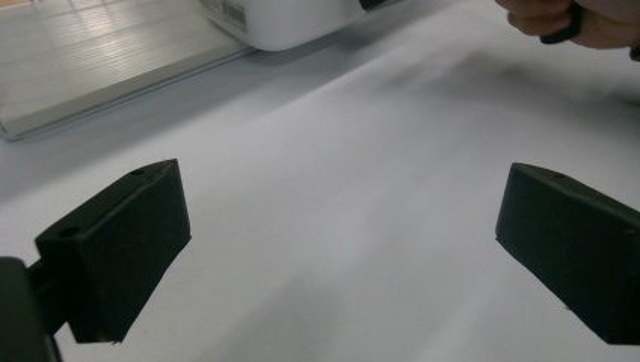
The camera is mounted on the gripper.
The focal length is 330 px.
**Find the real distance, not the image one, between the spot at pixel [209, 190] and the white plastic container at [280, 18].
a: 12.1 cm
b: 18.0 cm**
a

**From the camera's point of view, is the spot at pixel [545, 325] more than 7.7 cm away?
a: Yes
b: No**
a

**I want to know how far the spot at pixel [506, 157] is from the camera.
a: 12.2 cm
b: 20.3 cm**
b

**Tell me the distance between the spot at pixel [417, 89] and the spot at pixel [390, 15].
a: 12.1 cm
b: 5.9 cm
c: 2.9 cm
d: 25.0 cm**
a

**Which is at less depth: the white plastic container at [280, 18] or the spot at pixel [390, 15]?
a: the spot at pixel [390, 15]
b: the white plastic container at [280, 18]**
b

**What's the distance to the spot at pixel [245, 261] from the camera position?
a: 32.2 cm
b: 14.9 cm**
b

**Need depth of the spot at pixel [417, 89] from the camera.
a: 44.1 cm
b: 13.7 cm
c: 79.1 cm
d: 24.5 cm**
d

